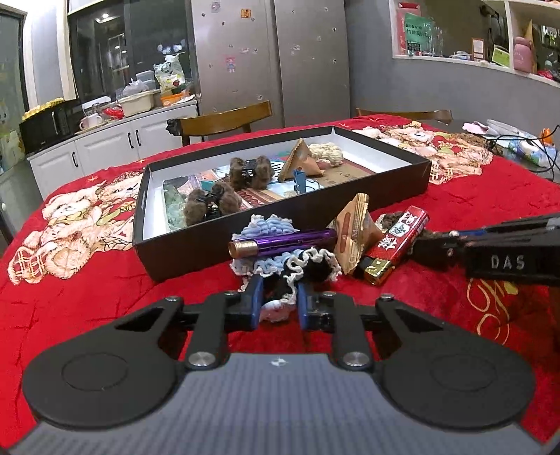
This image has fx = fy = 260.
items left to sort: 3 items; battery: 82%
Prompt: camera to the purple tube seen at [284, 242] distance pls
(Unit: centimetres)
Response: 18.1 centimeters

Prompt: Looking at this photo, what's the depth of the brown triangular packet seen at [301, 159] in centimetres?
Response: 31.1 centimeters

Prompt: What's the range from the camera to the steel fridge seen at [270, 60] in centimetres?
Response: 122.4 centimeters

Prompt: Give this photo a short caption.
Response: Gripper at work beside a divided tray

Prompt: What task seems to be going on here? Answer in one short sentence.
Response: A gripper seems to be sorting small items between the table and a divided tray.

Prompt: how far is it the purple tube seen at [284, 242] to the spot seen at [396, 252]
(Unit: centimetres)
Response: 8.2 centimeters

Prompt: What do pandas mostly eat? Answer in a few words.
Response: Mostly bamboo

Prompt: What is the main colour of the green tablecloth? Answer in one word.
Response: Red

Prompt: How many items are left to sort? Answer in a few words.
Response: 3 items

